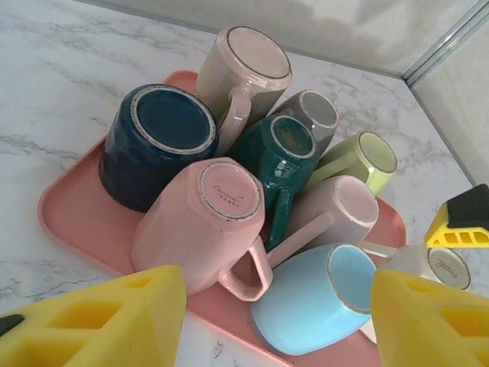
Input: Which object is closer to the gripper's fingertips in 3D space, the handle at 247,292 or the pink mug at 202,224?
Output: pink mug
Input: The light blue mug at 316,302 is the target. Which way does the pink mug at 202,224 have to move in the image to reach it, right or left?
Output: right
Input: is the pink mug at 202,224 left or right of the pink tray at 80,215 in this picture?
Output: right
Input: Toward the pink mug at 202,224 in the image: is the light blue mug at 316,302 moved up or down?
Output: up
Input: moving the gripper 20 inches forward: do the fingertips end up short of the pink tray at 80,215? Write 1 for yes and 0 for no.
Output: 0
